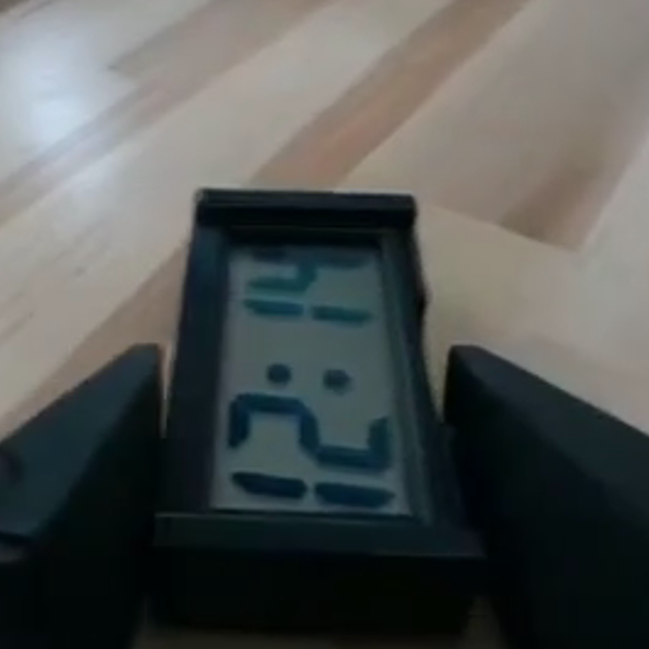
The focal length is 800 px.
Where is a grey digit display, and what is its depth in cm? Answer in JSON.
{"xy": [309, 446], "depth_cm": 9.2}
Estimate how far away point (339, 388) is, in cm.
9.9
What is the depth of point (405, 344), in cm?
10.2
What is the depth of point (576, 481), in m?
0.072
